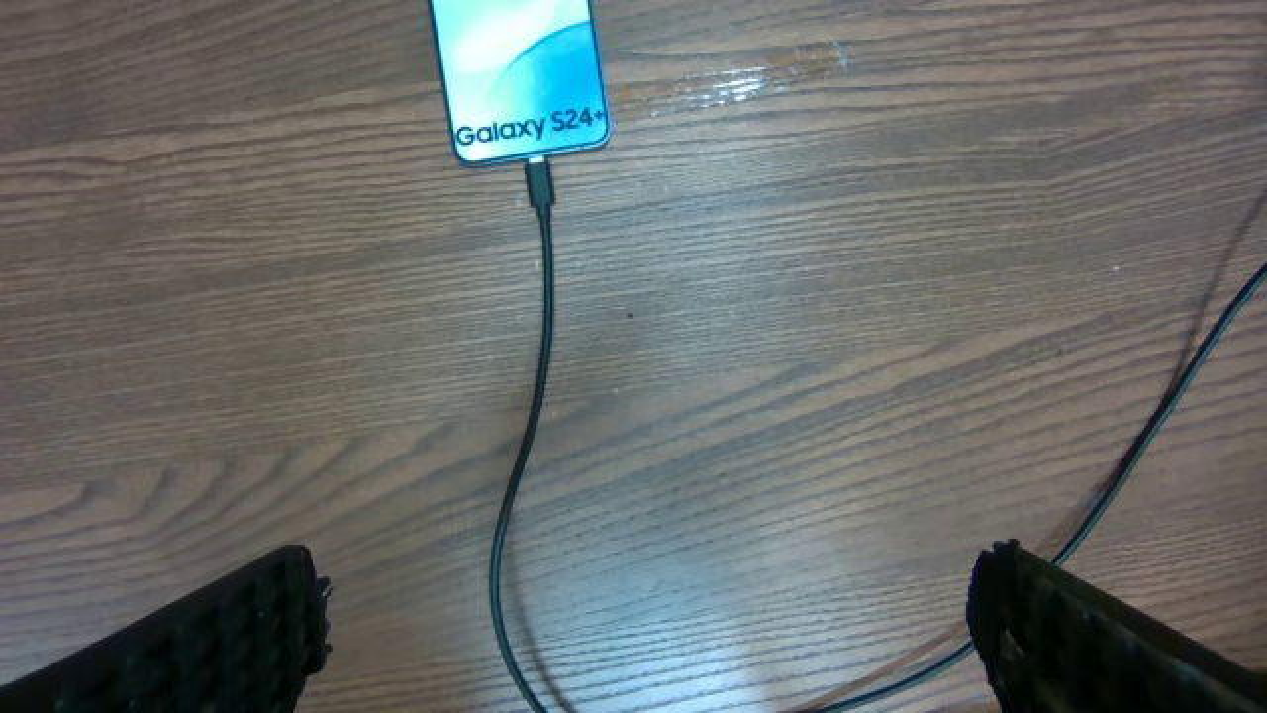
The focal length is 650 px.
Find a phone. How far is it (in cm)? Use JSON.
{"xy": [517, 46], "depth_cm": 29.7}
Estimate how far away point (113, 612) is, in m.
0.321
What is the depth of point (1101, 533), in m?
0.333
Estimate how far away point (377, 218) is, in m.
0.310
